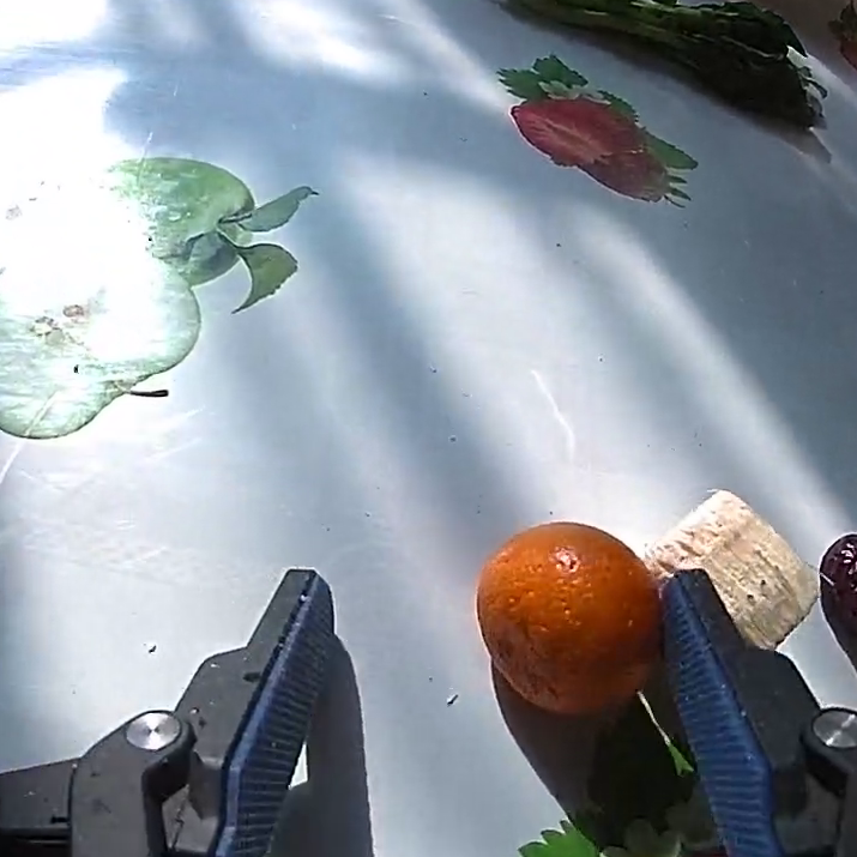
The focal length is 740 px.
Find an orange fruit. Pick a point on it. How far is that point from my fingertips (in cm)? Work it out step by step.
Where the fingertips would meet: at (496, 585), depth ≈ 13.1 cm
Orange fruit: at (563, 601), depth ≈ 11.0 cm
Ahead = object depth − fingertip depth = 11.0 − 13.1 = -2.1 cm
Right of the fingertips ≈ 1.0 cm
Down from the fingertips ≈ -0.3 cm
Straight-line distance = √(ahead² + right² + down²) = √((-2.1)² + 1.0² + (-0.3)²) = 2.3 cm
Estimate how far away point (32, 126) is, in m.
0.172
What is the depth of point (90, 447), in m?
0.128
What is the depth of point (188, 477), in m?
0.132
